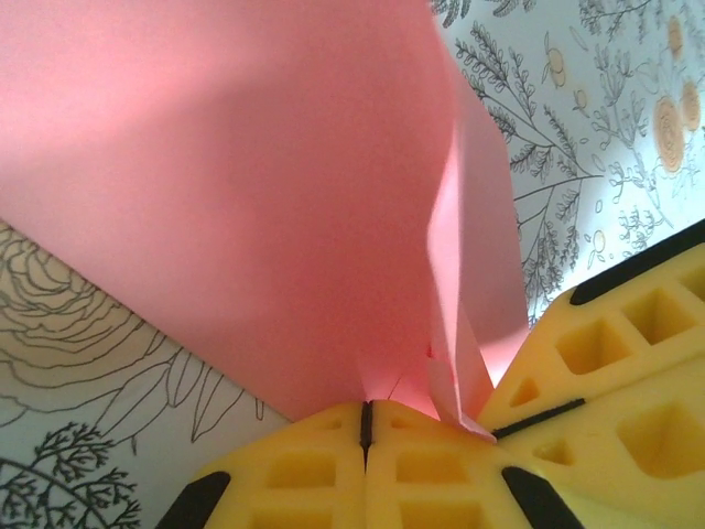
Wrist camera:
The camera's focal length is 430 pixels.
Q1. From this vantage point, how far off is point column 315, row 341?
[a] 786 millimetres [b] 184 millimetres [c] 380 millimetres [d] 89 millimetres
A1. d

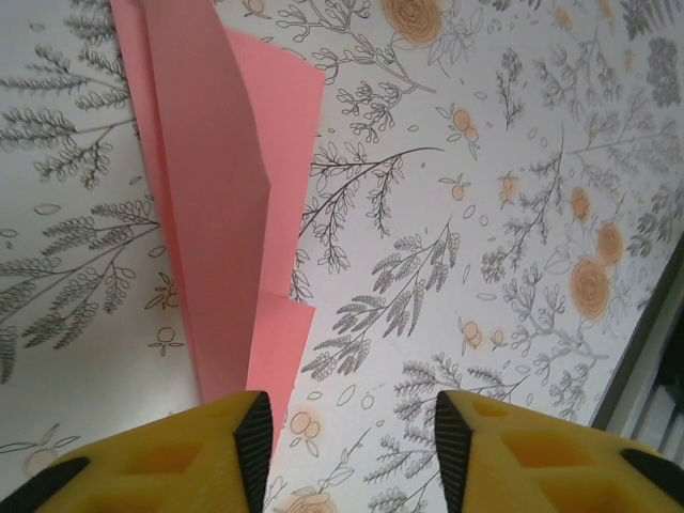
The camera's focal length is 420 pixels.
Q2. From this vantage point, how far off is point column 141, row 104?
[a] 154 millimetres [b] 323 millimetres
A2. a

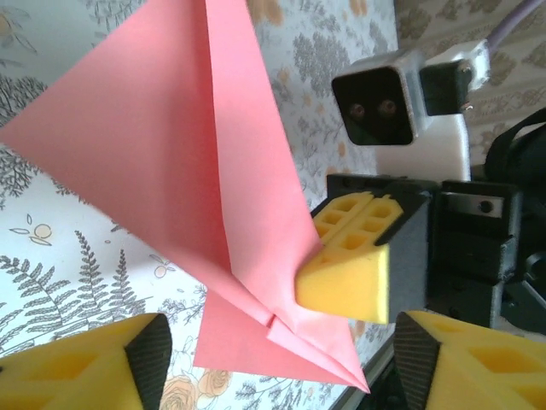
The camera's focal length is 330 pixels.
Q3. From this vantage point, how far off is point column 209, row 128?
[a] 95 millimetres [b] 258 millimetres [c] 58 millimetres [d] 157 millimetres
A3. a

